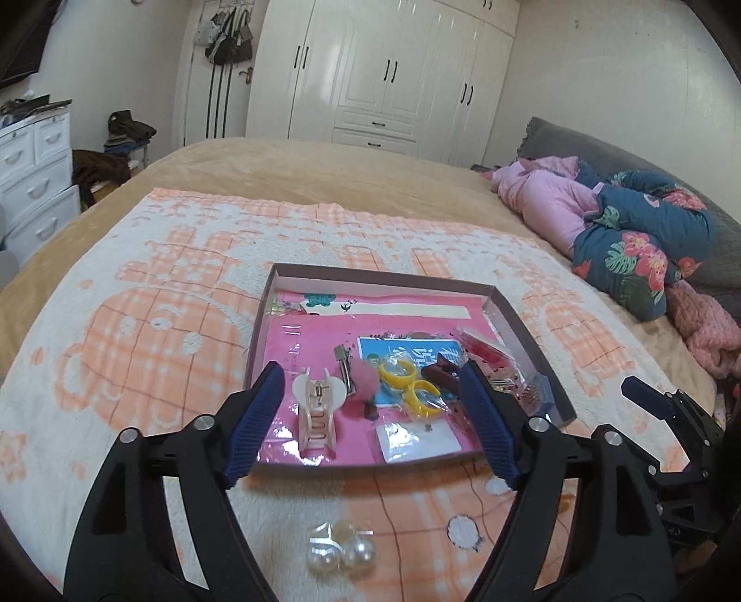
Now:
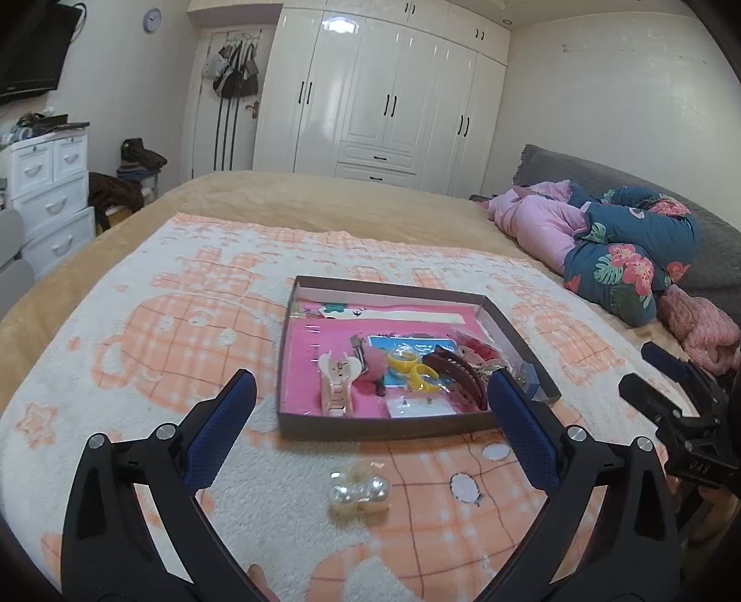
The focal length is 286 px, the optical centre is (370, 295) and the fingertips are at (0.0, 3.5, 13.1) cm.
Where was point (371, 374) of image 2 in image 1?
[359, 395]
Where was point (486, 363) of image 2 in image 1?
[495, 375]
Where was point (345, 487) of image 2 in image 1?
[325, 551]
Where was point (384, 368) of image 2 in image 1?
[375, 387]
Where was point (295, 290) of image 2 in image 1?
[272, 280]
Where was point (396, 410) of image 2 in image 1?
[387, 442]
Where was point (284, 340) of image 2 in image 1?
[255, 347]
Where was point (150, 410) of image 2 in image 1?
[111, 439]
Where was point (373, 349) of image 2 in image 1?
[363, 361]
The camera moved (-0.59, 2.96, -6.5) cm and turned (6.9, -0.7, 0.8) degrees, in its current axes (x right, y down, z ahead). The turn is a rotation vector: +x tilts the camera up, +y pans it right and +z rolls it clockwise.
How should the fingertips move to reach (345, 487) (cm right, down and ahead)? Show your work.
Match in image 1: (325, 551)
Lens distortion: too large to triangulate
Depth by eye ≈ 15.9 cm
Right of the camera ≈ -1.6 cm
Down from the camera ≈ 12.9 cm
Offset = (right, down, depth) - fingertips = (-1.6, 12.9, 15.9) - (0.0, 3.5, 13.1) = (-1.6, 9.4, 2.8) cm
Between the fingers? no
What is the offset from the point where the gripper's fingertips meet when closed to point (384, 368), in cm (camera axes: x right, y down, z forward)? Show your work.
Match in image 1: (375, 387)
Lens distortion: small
With the camera's turn undone = (375, 387) rotated by (-6.9, 0.7, -0.8) degrees = (380, 427)
Shift in y = 427 - 368 = 59 px
Pixels from centre = 427 - 295 = 132 px
Depth = (focal length × move down - pixels from centre × move ahead) / shift = (286 × 2.96 - 132 × (-6.5)) / 59 = (846.56 - (-858)) / 59 = 1704.56 / 59 = 28.9 cm
Right of the camera = (x - centre x) × depth / focal length = (384 - 370) × 28.9 / 286 = 1.4 cm
Down from the camera = (y - centre y) × depth / focal length = (368 - 295) × 28.9 / 286 = 7.4 cm
Offset = (right, down, depth) - fingertips = (1.4, 7.4, 28.9) - (0.0, 3.5, 13.1) = (1.4, 3.9, 15.8) cm
Between the fingers? no
